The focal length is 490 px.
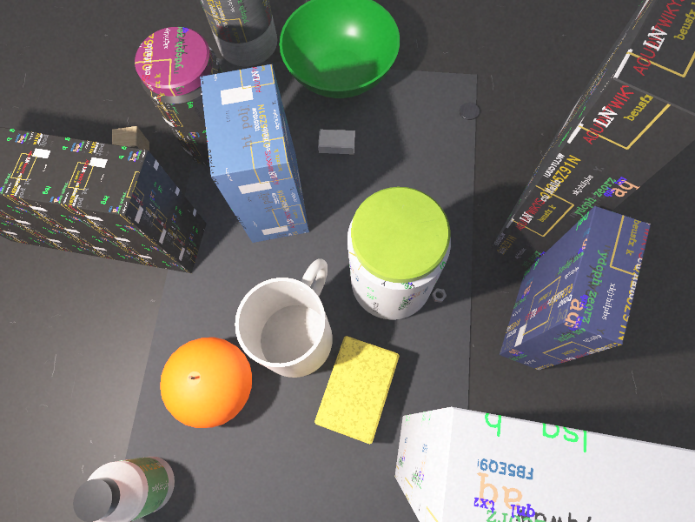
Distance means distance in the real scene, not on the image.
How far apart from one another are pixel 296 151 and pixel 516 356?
332 millimetres

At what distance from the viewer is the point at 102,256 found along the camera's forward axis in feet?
1.775

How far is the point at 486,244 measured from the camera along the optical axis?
21.22 inches

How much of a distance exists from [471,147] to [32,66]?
1.861ft

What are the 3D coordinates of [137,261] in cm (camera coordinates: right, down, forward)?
(-22.7, 0.0, 53.2)

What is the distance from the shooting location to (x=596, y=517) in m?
0.195

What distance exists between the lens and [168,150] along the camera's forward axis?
59.0 centimetres

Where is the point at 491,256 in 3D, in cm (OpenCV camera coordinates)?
(15.6, -0.5, 53.5)

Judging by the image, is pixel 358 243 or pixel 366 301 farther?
pixel 366 301

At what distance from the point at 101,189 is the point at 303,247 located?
0.705ft

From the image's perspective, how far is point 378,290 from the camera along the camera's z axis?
0.410m

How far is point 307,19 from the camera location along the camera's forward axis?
59.8 cm

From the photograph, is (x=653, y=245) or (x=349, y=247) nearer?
(x=349, y=247)

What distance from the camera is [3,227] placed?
501mm

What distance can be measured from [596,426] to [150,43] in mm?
559

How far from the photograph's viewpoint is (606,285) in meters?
0.346

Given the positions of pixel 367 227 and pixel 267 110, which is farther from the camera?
pixel 267 110
